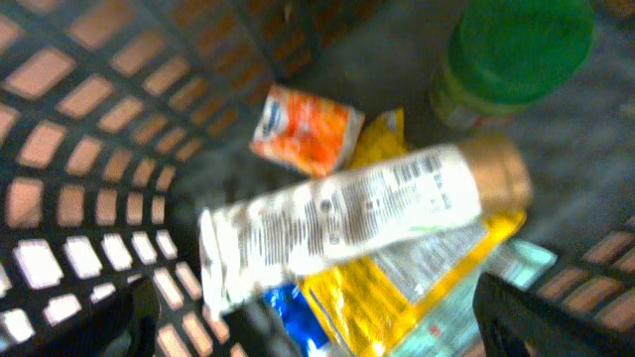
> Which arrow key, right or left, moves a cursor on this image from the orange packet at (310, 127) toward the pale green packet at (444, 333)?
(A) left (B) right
B
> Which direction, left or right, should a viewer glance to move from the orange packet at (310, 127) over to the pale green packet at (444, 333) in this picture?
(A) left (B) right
B
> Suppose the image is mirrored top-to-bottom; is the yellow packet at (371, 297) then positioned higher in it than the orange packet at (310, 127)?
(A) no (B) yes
B
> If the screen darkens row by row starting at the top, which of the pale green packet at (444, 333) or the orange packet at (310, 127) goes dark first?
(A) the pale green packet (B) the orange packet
B
